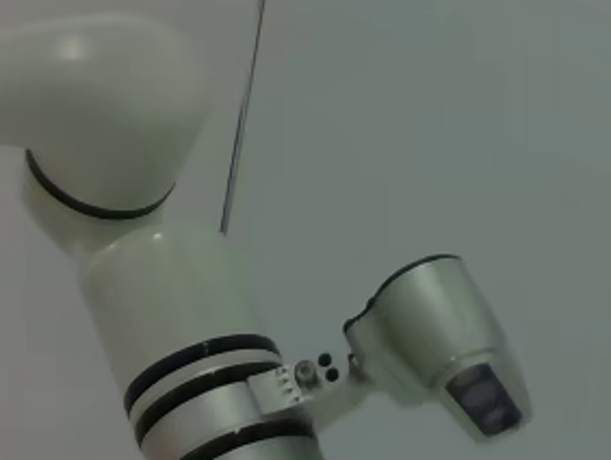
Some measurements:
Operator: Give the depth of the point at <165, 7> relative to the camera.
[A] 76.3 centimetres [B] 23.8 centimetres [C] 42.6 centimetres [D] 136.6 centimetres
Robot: A
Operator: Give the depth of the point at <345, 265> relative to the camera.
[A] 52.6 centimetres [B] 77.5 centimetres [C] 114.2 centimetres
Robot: B
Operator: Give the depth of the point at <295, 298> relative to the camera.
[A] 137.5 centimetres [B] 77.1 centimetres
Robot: B
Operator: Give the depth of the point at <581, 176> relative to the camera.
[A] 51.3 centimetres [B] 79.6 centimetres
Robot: B
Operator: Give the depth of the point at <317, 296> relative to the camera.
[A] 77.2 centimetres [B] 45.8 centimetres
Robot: A
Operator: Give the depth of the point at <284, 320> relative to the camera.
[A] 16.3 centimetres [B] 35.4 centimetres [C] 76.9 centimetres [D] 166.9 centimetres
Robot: C
